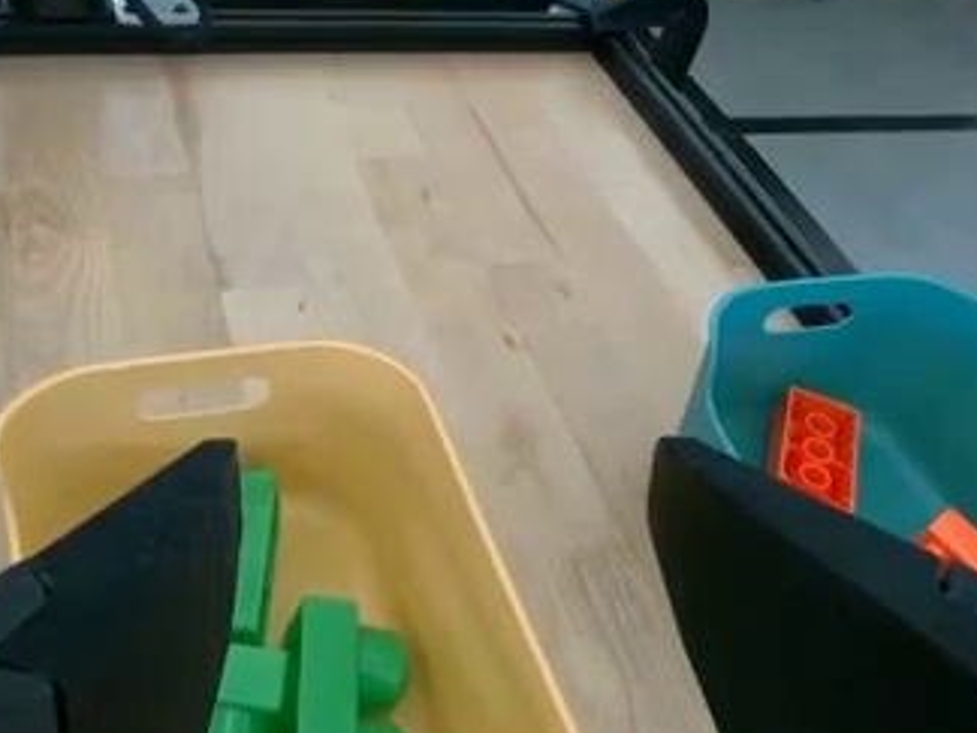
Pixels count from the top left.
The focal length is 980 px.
Prompt: To move the orange block seen at <818, 423> toward the frame edge it is already nearest, should the wrist yaw left or right?
1. left 2. right
Response: 1. left

Prompt: To measure how far the orange block seen at <818, 423> is from the gripper, holding the tape's zero end at the gripper, which way would the tape run as seen from the camera, left or right?
1. right 2. left
Response: 1. right

